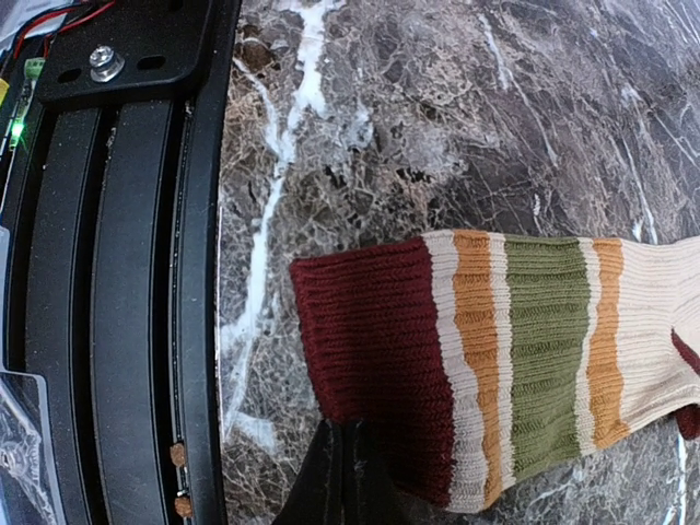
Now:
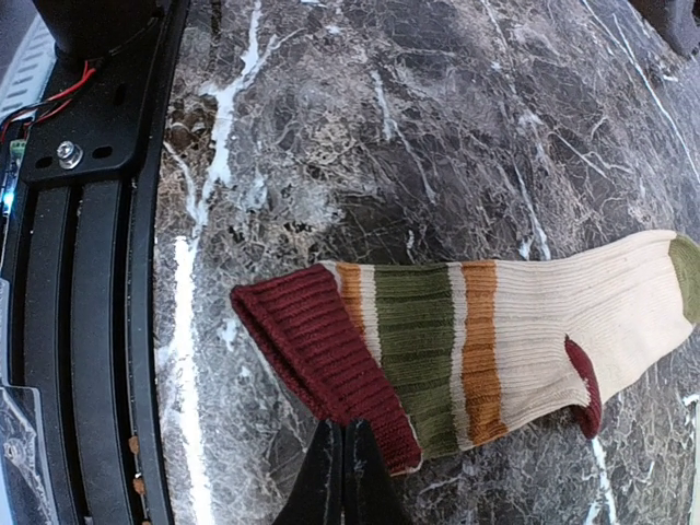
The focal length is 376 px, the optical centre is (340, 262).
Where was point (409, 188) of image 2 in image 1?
[531, 146]
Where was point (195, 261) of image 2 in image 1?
[277, 209]
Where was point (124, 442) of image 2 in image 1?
[163, 451]
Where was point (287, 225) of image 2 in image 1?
[400, 172]
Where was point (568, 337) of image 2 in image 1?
[673, 330]
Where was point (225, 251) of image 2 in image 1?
[321, 197]
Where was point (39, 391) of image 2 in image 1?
[46, 379]
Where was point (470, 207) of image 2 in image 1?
[589, 176]
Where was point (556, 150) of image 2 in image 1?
[654, 129]
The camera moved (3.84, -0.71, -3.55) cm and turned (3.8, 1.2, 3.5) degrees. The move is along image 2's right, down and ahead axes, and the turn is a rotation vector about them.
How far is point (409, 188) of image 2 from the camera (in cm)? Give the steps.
Same point in image 1: (531, 146)
Lens distortion: too large to triangulate
Estimated depth ≈ 17.1 cm
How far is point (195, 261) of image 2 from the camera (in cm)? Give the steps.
Same point in image 1: (277, 209)
Lens distortion: too large to triangulate
Estimated depth ≈ 14.9 cm
